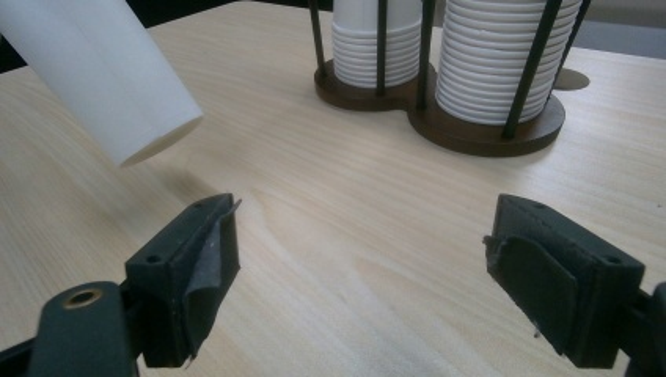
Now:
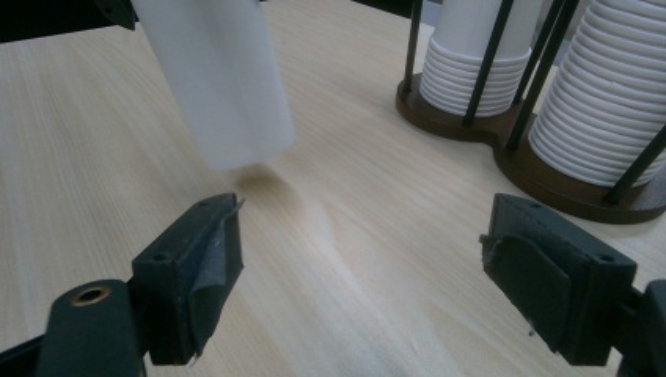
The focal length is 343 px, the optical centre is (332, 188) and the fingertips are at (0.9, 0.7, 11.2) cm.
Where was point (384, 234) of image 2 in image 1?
[311, 207]
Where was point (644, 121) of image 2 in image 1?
[513, 60]
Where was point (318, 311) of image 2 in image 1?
[253, 286]
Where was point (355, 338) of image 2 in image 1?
[289, 301]
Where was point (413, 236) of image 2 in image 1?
[338, 202]
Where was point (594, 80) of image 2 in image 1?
[468, 32]
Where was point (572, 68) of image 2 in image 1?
[451, 25]
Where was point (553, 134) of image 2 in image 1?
[451, 87]
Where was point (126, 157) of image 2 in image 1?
[53, 189]
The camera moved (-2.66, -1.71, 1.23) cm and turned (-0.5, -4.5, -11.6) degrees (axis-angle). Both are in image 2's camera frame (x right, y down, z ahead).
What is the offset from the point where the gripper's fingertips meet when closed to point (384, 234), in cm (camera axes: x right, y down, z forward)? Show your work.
Same point in image 1: (311, 207)
Lens distortion: small
With the camera's turn undone = (311, 207) rotated by (0.5, 4.5, 11.6) degrees = (335, 202)
Shift in x = 335 - 384 = -49 px
Pixels from centre = 335 - 332 = 3 px
Depth = (focal length * move right - pixels from centre * move ahead) / shift = (343 * (-2.66) - 3 * 1.23) / (-49) = (-912.38 - 3.69) / (-49) = -916.07 / (-49) = 18.7 cm
Right of the camera = (x - centre x) * depth / focal length = (384 - 332) * 18.7 / 343 = 2.8 cm
Down from the camera = (y - centre y) * depth / focal length = (234 - 188) * 18.7 / 343 = 2.5 cm
From the fingertips = (right, down, depth) - fingertips = (2.8, 2.5, 18.7) - (0.9, 0.7, 11.2) = (1.9, 1.8, 7.5) cm
Would the fingertips close on that exact spot? no
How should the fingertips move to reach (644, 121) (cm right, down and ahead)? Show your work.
Same point in image 1: (513, 60)
Lens distortion: small
With the camera's turn undone = (513, 60) rotated by (0.5, 4.5, 11.6) degrees = (574, 94)
Shift in x = 574 - 644 = -70 px
Pixels from centre = 574 - 332 = 242 px
Depth = (focal length * move right - pixels from centre * move ahead) / shift = (343 * (-2.66) - 242 * 1.23) / (-70) = (-912.38 - 297.66) / (-70) = -1210.04 / (-70) = 17.3 cm
Right of the camera ~ 15.9 cm
Down from the camera ~ -3.4 cm
From the fingertips = (right, down, depth) - fingertips = (15.9, -3.4, 17.3) - (0.9, 0.7, 11.2) = (15.0, -4.1, 6.1) cm
Would the fingertips close on that exact spot? no
